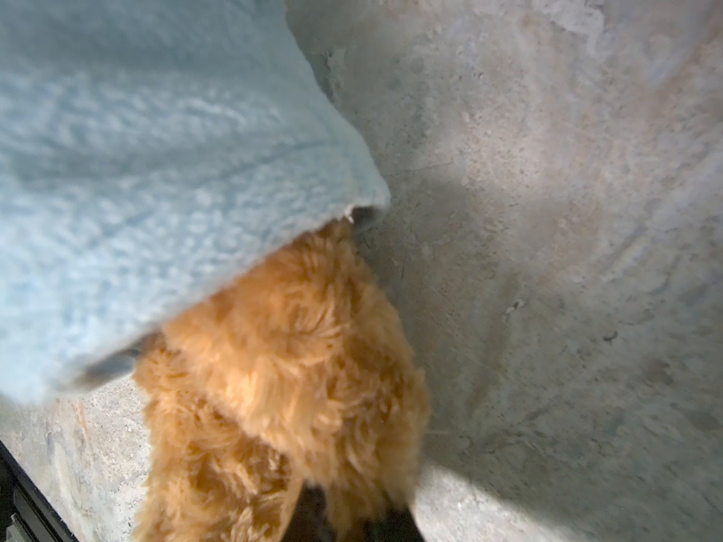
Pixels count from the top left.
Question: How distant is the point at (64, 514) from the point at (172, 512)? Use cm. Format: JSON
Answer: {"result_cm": 27.8}

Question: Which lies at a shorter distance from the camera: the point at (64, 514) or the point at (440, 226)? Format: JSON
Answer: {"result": "point at (440, 226)"}

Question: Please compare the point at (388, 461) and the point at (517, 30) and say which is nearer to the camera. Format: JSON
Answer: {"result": "point at (388, 461)"}

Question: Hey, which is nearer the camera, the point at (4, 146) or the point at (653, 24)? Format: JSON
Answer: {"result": "point at (4, 146)"}

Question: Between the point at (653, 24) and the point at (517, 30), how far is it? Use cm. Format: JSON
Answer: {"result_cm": 3.2}

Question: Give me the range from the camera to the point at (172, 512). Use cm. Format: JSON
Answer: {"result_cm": 8.6}

